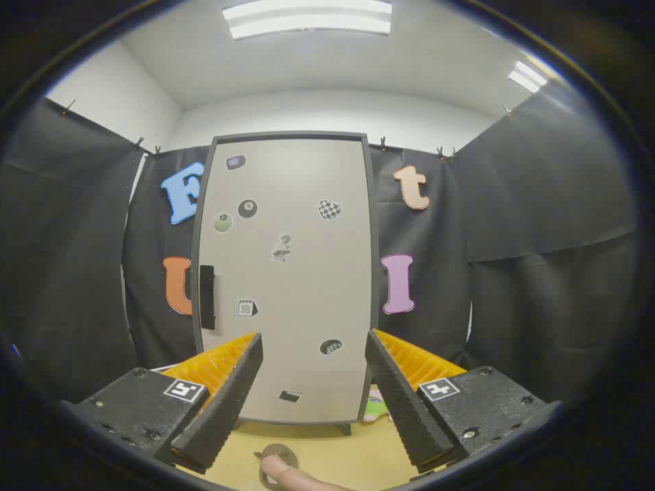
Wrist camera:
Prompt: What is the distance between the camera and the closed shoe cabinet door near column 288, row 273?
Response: approx. 0.459 m

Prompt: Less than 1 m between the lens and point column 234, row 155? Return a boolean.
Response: true

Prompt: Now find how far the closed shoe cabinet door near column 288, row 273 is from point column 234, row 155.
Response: approx. 0.388 m

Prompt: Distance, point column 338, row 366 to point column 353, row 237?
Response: approx. 0.335 m

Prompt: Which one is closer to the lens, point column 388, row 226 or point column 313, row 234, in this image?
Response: point column 313, row 234

